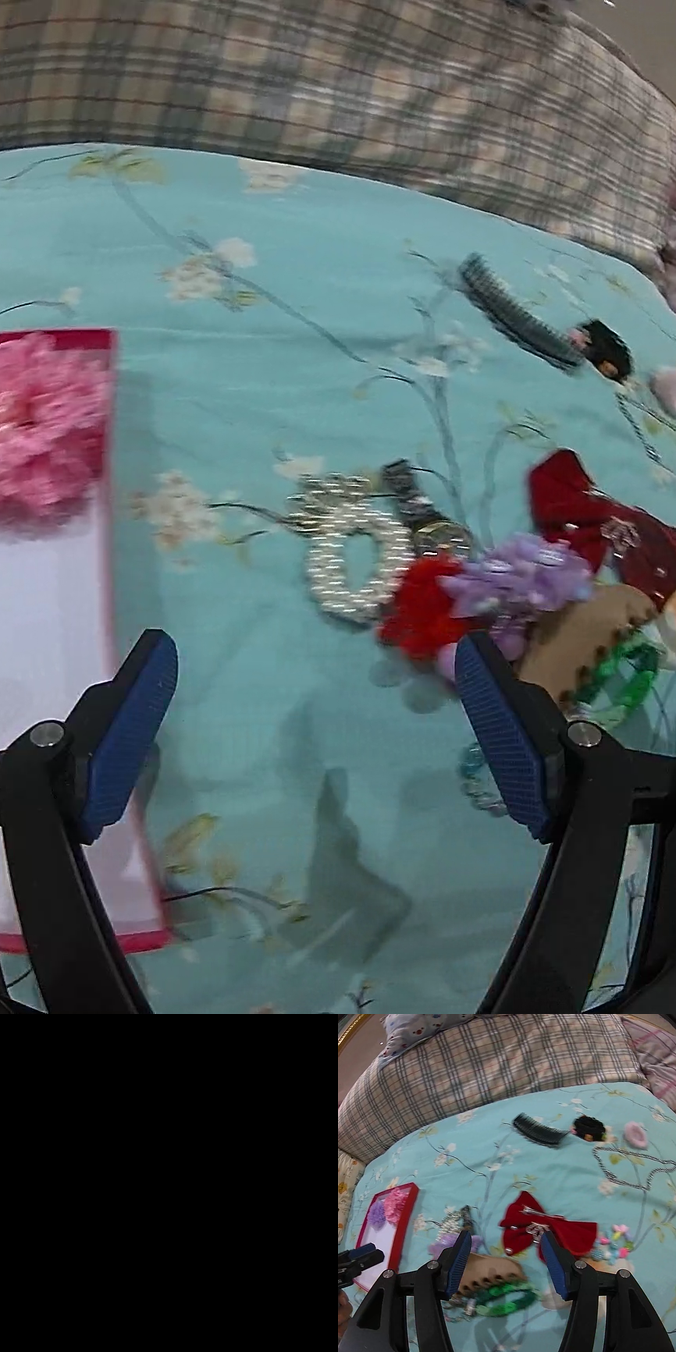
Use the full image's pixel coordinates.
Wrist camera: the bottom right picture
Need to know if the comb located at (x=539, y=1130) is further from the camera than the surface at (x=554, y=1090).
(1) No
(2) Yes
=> (1)
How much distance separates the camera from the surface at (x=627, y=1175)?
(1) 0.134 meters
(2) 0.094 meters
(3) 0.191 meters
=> (3)
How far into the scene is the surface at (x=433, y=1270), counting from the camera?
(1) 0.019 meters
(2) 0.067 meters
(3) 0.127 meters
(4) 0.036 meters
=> (2)
